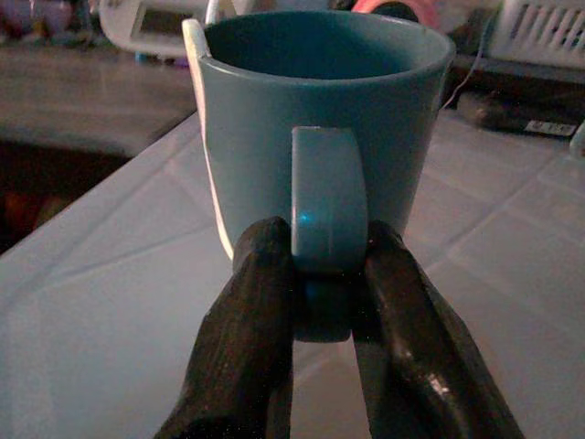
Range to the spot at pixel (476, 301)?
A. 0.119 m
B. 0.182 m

B

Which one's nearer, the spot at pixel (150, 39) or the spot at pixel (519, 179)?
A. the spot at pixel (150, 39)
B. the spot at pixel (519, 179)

B

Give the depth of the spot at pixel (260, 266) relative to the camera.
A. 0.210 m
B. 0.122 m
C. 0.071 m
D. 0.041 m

C

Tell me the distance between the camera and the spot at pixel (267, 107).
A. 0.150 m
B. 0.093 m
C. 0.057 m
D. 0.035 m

B

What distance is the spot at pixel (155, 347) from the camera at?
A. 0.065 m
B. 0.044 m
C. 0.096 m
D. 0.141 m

D

